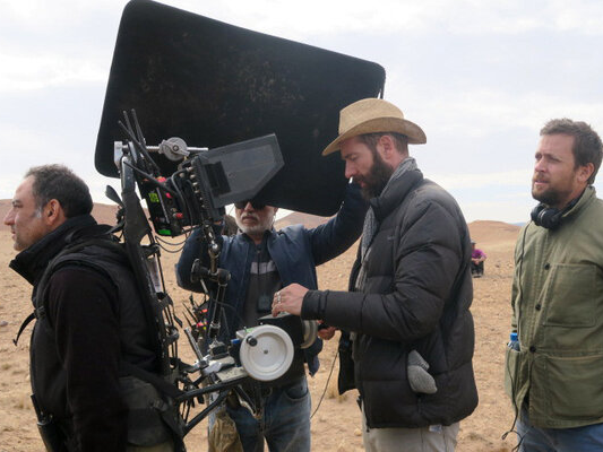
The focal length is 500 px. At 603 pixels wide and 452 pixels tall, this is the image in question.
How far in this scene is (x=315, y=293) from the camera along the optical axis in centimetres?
237

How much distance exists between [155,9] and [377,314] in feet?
5.95

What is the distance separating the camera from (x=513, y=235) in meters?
50.1

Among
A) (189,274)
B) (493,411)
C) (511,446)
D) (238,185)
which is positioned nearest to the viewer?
(238,185)

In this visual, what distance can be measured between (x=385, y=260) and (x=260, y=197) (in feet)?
3.60

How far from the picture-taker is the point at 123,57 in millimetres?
2589

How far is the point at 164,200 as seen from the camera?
2.26 meters

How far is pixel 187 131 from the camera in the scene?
287 cm

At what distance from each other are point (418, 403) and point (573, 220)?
1.34m

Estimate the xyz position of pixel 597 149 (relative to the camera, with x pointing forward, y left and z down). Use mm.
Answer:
(2755, -1641, -423)

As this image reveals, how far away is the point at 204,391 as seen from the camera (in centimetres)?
223

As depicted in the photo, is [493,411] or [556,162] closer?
[556,162]

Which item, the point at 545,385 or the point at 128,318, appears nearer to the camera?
the point at 128,318

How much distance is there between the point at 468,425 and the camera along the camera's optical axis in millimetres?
5485

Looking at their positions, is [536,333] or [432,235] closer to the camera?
[432,235]

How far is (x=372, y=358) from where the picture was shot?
235 centimetres

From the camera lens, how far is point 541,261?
2.80m

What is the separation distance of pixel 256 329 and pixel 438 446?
3.28ft

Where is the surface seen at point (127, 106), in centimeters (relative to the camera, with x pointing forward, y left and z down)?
(274, 94, -64)

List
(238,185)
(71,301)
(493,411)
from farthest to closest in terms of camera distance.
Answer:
(493,411) → (238,185) → (71,301)

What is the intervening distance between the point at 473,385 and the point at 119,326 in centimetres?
165

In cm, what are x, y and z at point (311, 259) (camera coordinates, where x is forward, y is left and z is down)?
(354, -7, 23)

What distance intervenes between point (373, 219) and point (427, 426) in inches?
40.2
